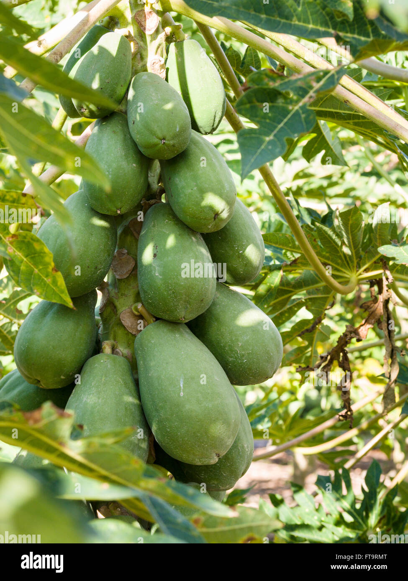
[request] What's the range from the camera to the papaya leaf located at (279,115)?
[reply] 114.4 cm or so.
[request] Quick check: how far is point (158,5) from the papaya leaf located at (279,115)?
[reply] That's roughly 38.4 cm.
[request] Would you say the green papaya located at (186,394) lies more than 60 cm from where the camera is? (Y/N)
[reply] Y
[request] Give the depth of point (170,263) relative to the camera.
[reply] Maybe 126.4 cm.
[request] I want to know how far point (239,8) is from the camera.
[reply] Around 117.0 cm.
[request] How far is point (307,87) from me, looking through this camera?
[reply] Its depth is about 114.4 cm.
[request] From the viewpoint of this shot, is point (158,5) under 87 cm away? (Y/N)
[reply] N
